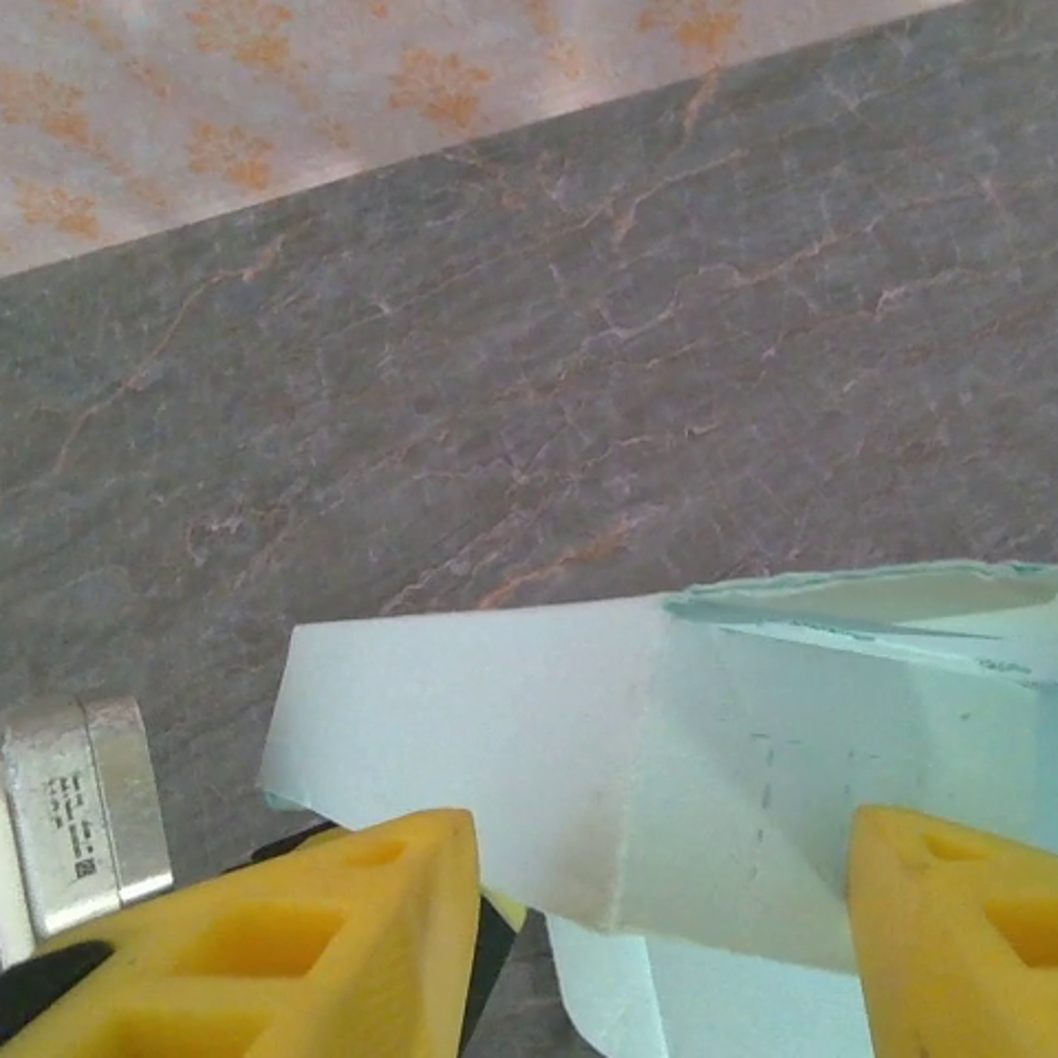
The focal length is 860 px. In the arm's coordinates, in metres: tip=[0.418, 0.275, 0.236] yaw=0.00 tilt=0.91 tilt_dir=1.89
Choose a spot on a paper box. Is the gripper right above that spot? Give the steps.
Paper box: at (827, 730)
Spot straight below the gripper: (686, 848)
Error right in the picture ≈ 0.014 m
Error up in the picture ≈ 0.015 m
Picture right, in the arm's axes = (cos(yaw), sin(yaw)) = (cos(0.00), sin(0.00)) = (1.000, 0.000)
Picture up, in the arm's axes = (-sin(yaw), cos(yaw)) = (0.000, 1.000)
Move = error right × picture right + error up × picture up = 0.014 × (1.000, 0.000) + 0.015 × (0.000, 1.000) = (0.014, 0.015) m
New position = tip + move = (0.418, 0.275) + (0.014, 0.015) = (0.432, 0.290) m
Distance to move = √(0.014² + 0.015²) = 0.021 m
Lined up (within 0.02 m)? 0.021 ≥ 0.02, so no
